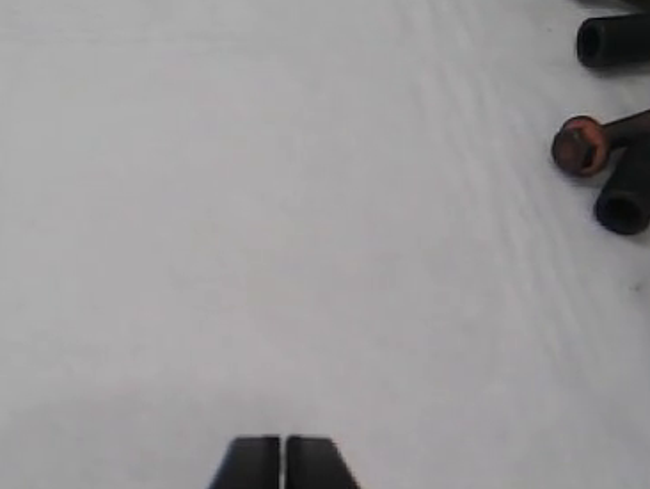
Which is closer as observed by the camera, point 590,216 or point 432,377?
point 432,377

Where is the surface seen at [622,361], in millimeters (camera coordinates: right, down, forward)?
(90, 36, 273)

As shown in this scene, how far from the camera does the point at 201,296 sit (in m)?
0.261

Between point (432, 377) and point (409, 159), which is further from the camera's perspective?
point (409, 159)

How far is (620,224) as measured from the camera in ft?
0.993

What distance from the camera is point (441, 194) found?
11.95 inches

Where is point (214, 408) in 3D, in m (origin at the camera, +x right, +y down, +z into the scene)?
(-0.031, 0.045, 0.239)

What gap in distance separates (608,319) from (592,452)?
0.049 meters

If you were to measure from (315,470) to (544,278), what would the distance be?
20.0cm

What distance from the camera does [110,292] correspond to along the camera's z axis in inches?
10.08

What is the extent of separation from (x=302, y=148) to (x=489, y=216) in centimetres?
6.8

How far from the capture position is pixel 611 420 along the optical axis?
0.259 meters

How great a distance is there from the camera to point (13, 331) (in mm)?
243

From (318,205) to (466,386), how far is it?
77mm

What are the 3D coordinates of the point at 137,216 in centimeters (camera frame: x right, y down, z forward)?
(-5.9, -0.9, 27.5)

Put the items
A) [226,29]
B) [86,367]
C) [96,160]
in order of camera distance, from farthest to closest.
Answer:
[226,29]
[96,160]
[86,367]

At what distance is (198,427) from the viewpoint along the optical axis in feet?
0.769

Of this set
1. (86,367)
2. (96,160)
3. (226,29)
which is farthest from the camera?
(226,29)

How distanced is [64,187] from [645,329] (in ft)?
0.621

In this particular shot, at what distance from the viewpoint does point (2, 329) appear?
24.2 centimetres

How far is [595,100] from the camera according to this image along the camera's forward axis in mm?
348

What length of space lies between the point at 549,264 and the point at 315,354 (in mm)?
89

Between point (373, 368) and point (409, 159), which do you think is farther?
point (409, 159)
